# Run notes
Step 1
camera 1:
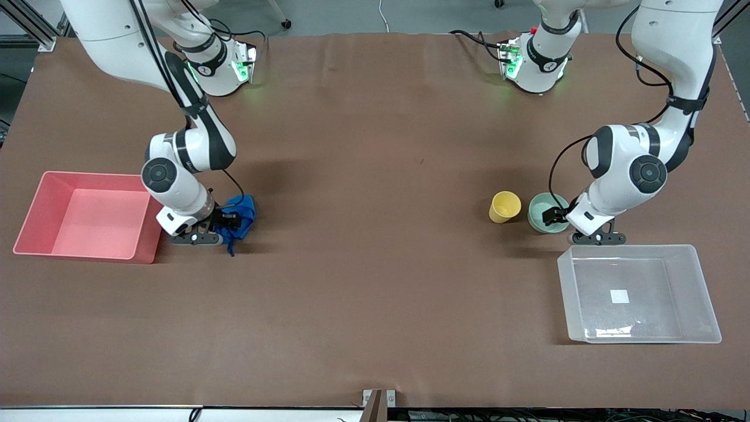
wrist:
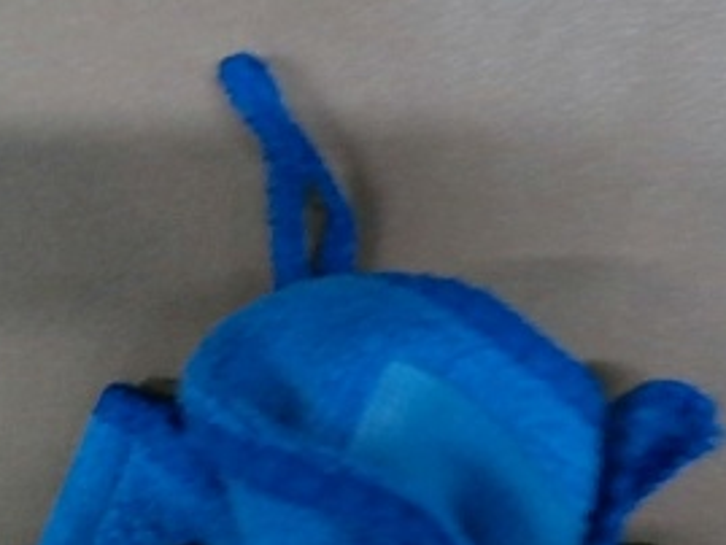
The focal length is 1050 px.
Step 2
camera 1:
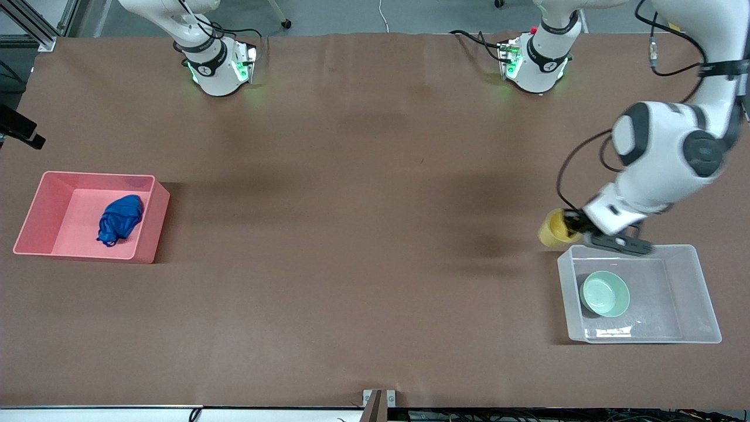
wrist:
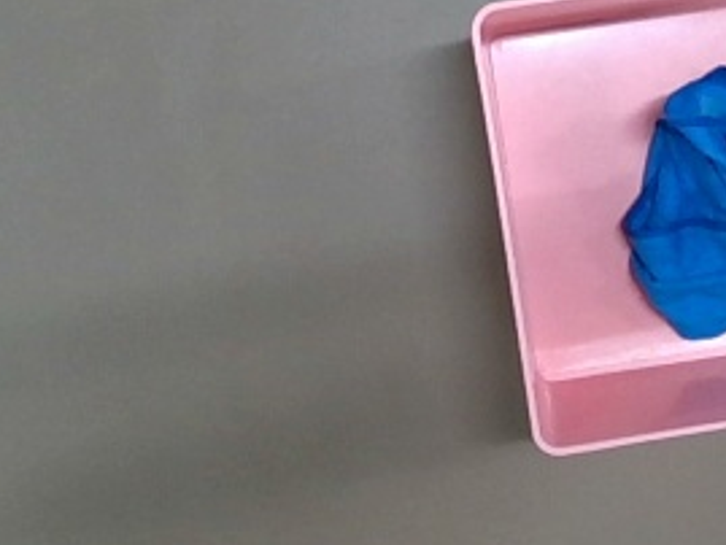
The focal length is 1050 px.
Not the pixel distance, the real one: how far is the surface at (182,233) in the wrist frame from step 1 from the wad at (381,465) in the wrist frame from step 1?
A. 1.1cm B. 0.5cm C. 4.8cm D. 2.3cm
C
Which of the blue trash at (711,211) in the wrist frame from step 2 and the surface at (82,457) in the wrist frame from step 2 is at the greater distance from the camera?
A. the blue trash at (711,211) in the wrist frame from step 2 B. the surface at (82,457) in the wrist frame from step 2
B
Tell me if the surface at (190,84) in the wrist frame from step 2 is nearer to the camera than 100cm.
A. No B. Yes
B
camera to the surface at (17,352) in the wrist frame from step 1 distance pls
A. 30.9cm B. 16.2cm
B
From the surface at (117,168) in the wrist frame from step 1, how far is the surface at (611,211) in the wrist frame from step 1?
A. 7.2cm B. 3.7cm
A
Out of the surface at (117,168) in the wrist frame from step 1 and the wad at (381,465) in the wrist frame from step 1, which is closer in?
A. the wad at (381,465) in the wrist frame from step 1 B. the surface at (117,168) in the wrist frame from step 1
A
